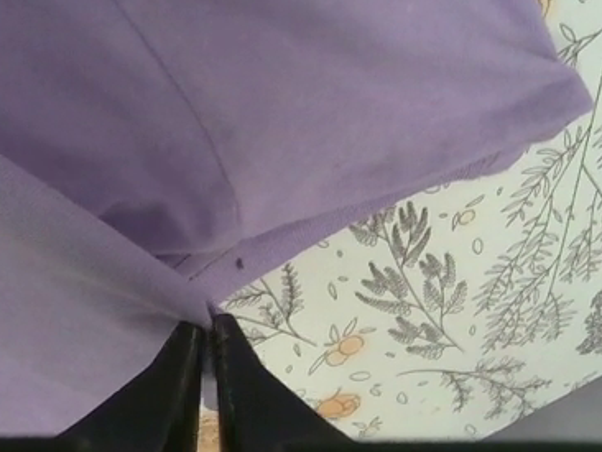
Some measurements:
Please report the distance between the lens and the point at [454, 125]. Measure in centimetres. 19.8 cm, roughly.
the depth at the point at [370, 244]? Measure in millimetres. It's about 231 mm away.
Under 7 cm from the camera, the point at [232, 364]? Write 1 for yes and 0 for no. 0
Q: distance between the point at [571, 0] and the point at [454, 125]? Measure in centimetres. Best guess: 4.8 cm.
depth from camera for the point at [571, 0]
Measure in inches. Roughly 7.8 in.
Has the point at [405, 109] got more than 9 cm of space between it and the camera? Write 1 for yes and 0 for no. 1
